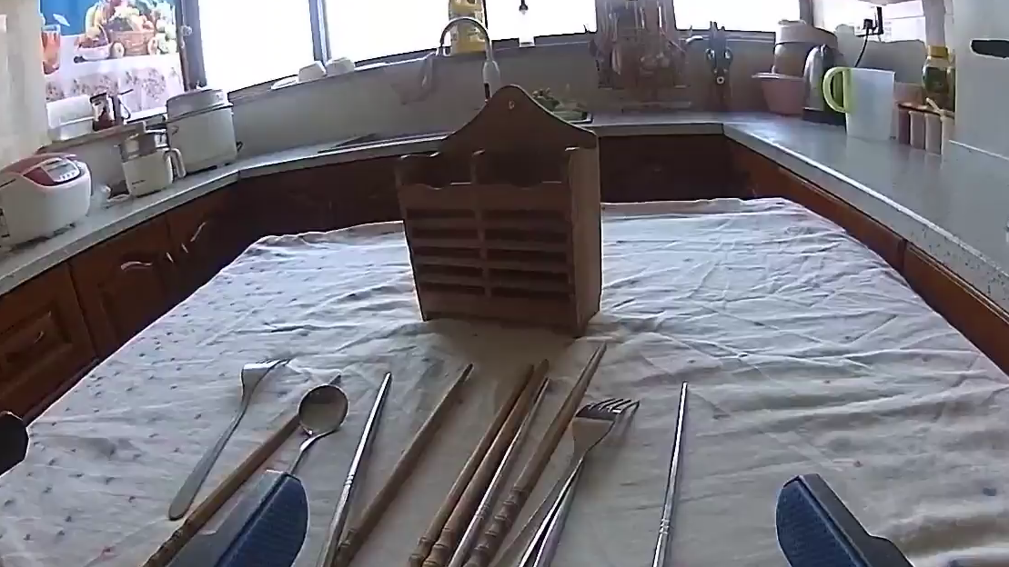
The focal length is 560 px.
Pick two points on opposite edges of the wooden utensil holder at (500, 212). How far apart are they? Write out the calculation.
True span ≈ 18.9 cm
Edges: (496, 92), (500, 321)
Span in pixels = √((500 − 496)² + (321 − 92)²) = 229 px
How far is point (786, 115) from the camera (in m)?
1.556
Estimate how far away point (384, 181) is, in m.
1.496
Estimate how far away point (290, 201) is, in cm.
153.8
